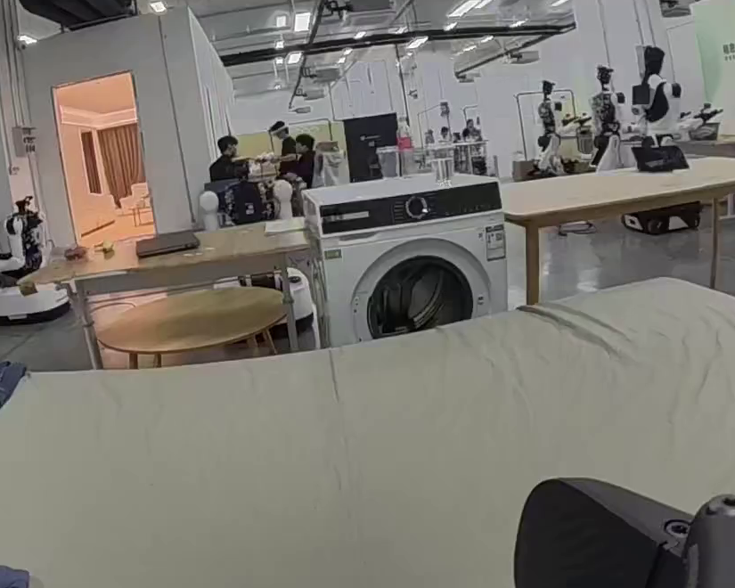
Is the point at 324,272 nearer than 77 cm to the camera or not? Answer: no
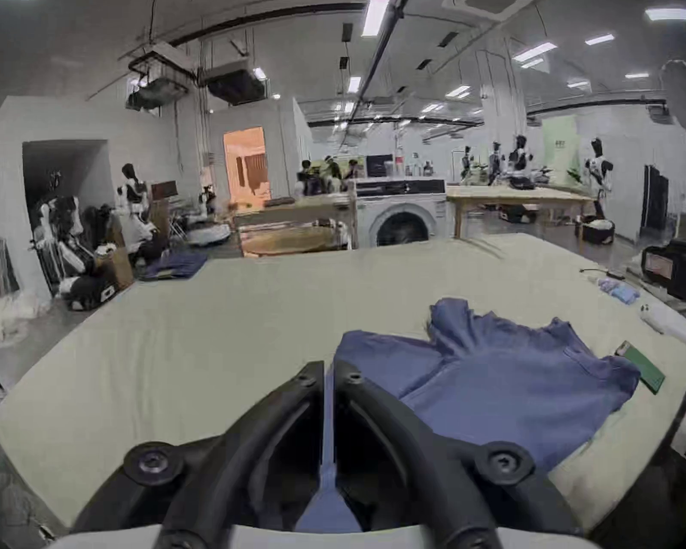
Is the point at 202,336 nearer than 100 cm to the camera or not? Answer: yes
